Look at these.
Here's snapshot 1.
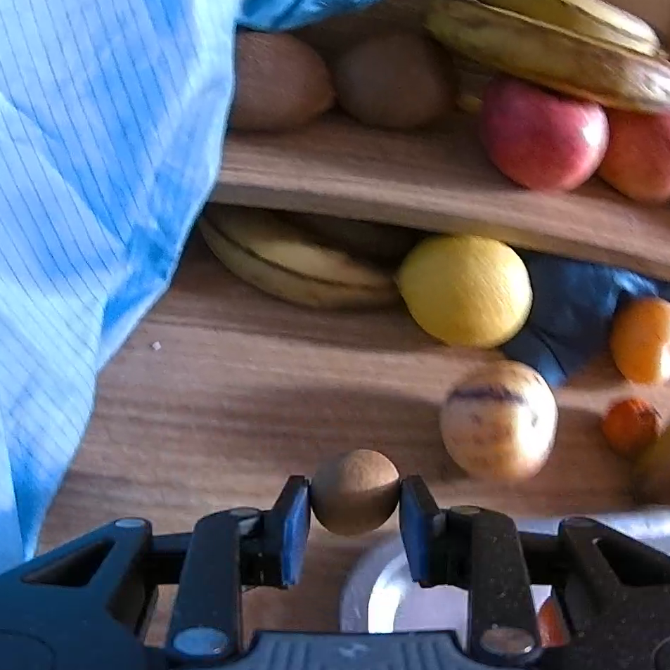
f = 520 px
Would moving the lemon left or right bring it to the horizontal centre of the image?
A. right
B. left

B

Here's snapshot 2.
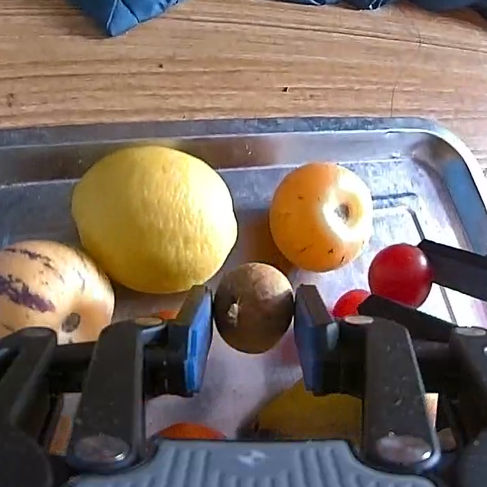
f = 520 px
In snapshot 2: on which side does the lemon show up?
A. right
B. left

B

